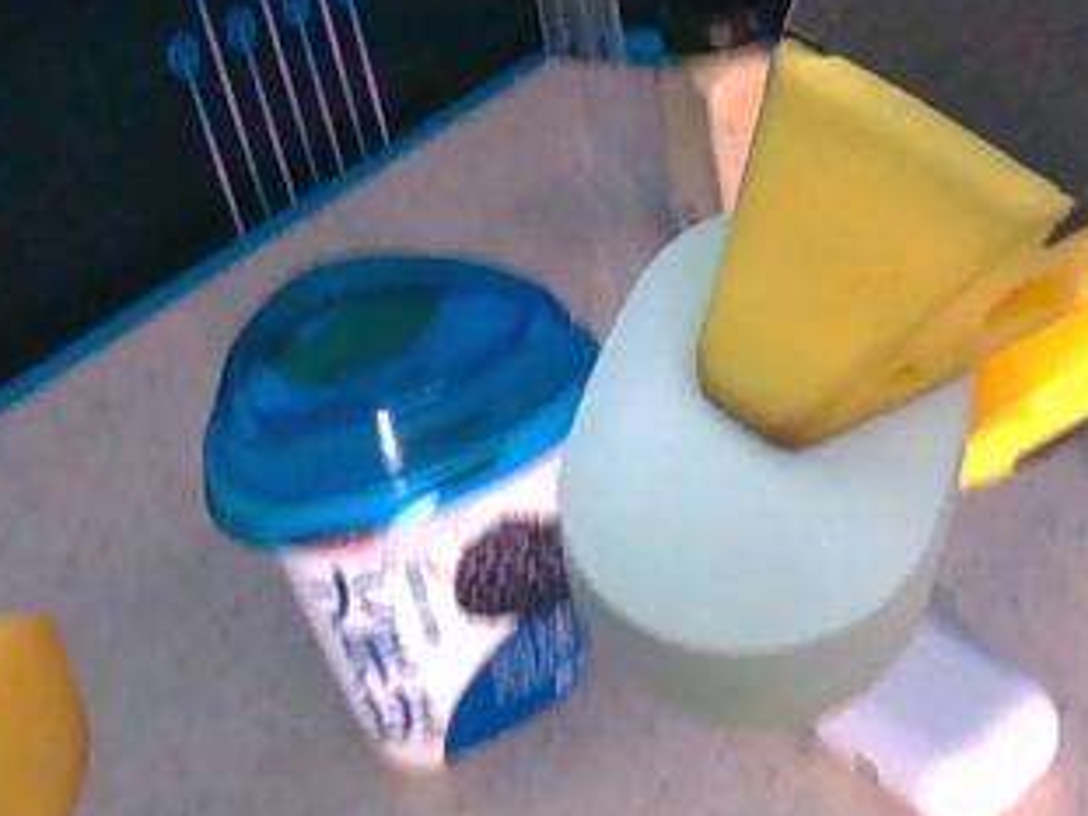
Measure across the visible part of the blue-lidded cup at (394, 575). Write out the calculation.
Actual size ≈ 12.7 cm
Edge pixels: (388, 754), (405, 257)
Apparent size = √((405 - 388)² + (754 - 257)²) = 497 px
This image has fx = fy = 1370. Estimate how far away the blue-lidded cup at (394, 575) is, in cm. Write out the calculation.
Distance from the camera = focal length · actual size / apparent size = 1370 · 12.7 / 497 = 35.0 cm
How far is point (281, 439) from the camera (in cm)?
31.0
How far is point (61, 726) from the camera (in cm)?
9.3
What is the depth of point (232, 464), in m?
0.306
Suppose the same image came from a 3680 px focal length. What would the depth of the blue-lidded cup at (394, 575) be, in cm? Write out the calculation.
Distance from the camera = focal length · actual size / apparent size = 3680 · 12.7 / 497 = 94.0 cm
